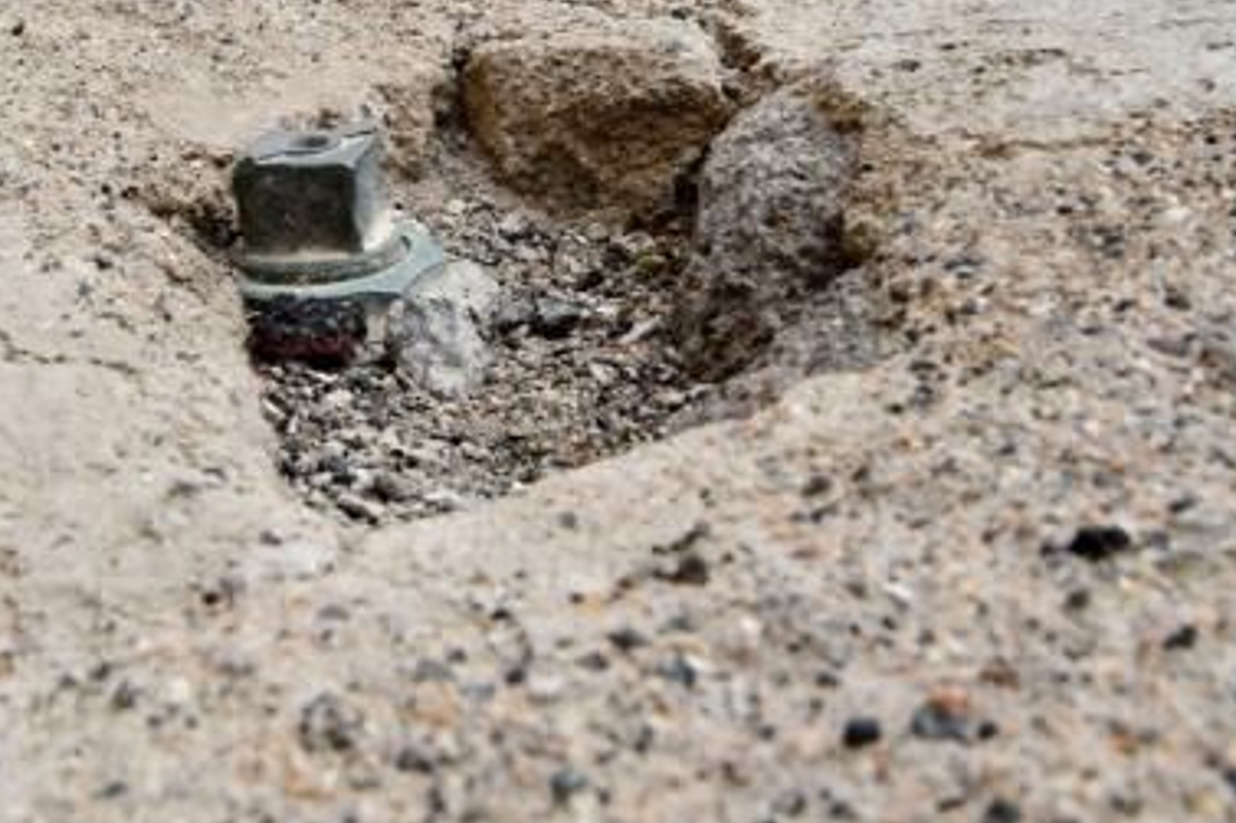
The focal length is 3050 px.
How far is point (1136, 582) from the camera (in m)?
0.668
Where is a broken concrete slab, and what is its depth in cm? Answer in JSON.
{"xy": [598, 109], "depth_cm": 74.3}
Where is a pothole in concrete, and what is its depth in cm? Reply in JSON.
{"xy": [568, 313], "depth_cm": 73.0}
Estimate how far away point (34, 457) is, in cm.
68.7
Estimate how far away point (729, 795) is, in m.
0.658
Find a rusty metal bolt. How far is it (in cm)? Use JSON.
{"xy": [322, 218], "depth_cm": 72.2}
